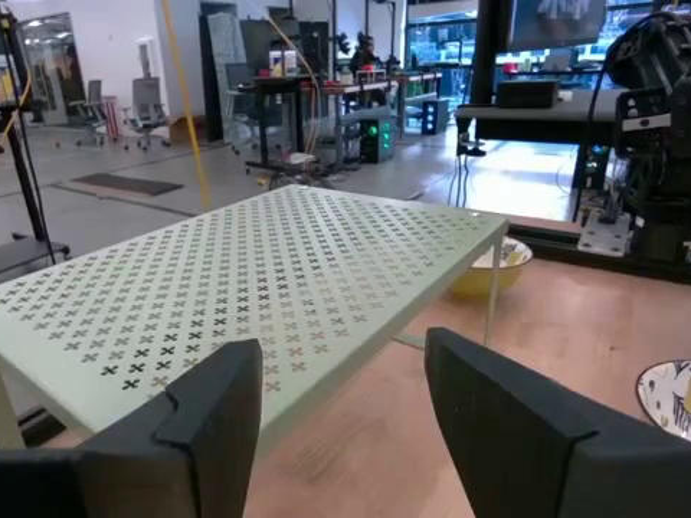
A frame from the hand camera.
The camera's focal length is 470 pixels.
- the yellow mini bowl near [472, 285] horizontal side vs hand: right
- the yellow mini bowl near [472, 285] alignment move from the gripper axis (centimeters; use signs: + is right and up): (17.9, -13.7)
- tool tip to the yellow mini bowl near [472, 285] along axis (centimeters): 36.7
